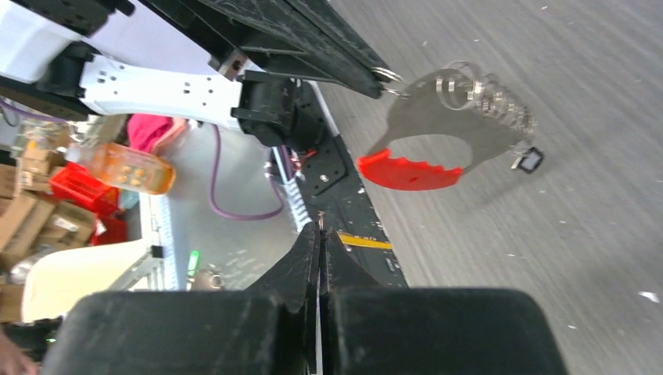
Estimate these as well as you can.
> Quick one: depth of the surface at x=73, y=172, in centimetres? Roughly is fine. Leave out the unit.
269
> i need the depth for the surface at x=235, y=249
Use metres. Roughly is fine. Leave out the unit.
0.61
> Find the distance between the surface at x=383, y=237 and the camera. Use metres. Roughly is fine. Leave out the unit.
0.43
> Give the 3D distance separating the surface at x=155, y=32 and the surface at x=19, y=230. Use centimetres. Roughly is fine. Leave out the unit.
254
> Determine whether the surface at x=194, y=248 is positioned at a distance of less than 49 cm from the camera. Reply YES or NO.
NO.
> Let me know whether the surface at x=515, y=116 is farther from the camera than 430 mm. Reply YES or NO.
NO.
